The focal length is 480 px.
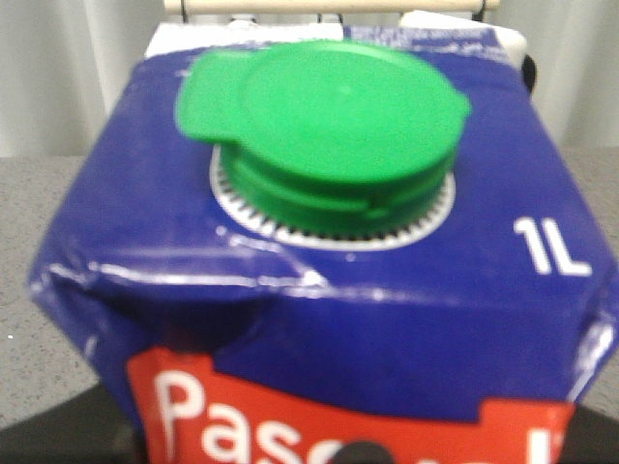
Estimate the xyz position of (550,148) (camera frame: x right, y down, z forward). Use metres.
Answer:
(0.033, -0.009, 0.066)

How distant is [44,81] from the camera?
1.582 ft

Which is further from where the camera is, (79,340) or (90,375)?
(90,375)

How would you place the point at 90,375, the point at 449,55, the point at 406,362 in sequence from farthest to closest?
the point at 90,375 > the point at 449,55 > the point at 406,362

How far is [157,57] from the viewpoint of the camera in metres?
0.079

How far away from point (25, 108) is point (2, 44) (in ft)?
0.210

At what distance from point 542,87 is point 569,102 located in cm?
4.2

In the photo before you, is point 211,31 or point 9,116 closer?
point 211,31

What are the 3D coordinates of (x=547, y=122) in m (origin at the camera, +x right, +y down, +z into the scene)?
(0.267, -0.102, 0.540)

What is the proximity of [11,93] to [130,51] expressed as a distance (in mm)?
127

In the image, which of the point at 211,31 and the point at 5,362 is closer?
the point at 211,31

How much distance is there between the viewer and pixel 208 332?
0.054 meters

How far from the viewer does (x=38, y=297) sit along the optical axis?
52mm

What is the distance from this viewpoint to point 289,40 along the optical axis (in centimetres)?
8.9

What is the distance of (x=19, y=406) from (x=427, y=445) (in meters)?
0.275

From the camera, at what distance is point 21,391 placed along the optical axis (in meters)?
0.265

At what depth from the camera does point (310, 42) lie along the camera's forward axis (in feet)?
0.214

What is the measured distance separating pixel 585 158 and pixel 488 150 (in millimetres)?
581

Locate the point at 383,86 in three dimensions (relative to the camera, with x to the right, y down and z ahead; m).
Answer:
(0.009, -0.016, 0.059)

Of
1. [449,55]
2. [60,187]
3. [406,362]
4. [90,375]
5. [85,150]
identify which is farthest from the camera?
[85,150]

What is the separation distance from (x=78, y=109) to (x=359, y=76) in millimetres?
517

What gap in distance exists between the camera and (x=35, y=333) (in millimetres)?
304

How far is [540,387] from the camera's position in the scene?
5.1cm
